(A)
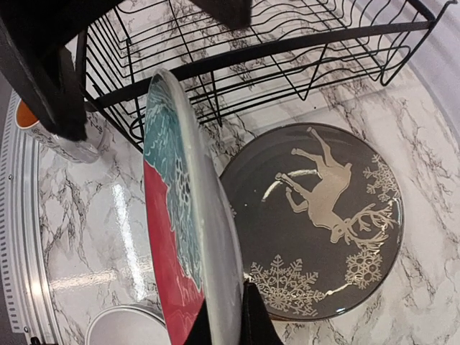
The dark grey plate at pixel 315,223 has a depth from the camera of 25 cm.
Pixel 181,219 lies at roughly 14 cm from the camera.
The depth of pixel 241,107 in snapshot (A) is 34 cm.
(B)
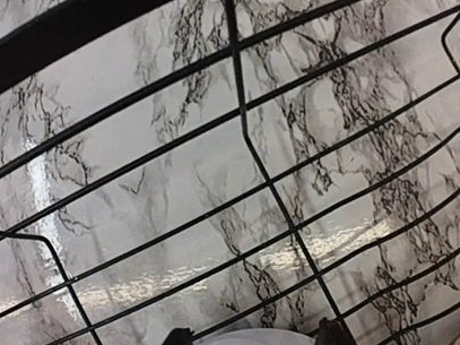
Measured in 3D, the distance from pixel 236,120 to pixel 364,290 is 12 cm.
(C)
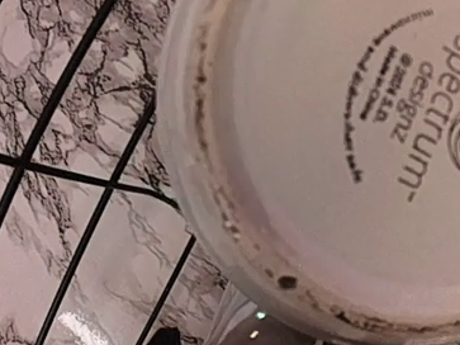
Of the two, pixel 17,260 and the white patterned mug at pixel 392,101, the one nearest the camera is the white patterned mug at pixel 392,101.
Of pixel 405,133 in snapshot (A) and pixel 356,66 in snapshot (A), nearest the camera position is pixel 405,133 in snapshot (A).
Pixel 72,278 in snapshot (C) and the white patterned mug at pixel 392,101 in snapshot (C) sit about 21 cm from each other.
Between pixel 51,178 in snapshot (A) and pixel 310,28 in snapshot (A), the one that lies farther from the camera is pixel 310,28 in snapshot (A).
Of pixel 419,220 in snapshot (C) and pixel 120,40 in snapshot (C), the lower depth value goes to pixel 419,220 in snapshot (C).
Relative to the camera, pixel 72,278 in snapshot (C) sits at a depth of 22 cm.
